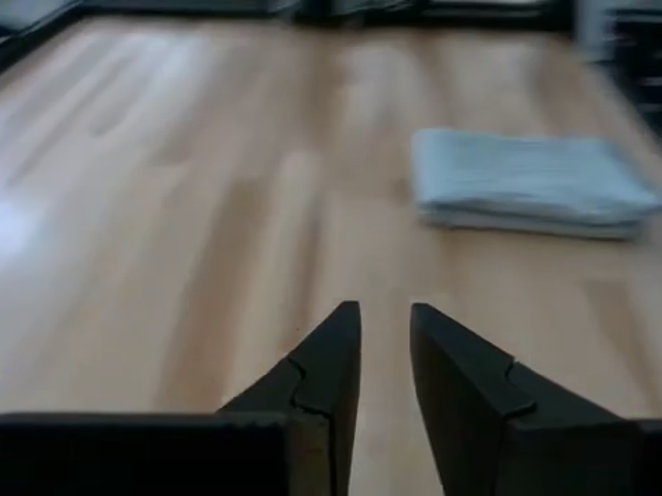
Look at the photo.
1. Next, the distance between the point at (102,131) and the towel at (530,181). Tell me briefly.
About 41.2 centimeters.
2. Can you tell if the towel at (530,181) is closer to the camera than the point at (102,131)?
yes
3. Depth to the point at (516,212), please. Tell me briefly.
Its depth is about 33.3 centimeters.
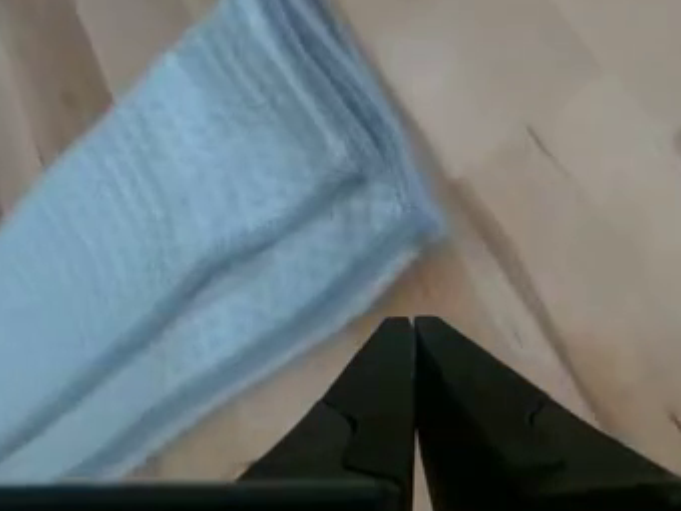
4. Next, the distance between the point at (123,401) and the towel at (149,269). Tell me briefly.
About 4.0 centimeters.
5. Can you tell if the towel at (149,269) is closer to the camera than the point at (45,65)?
yes
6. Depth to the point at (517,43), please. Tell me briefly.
Its depth is about 16.0 centimeters.
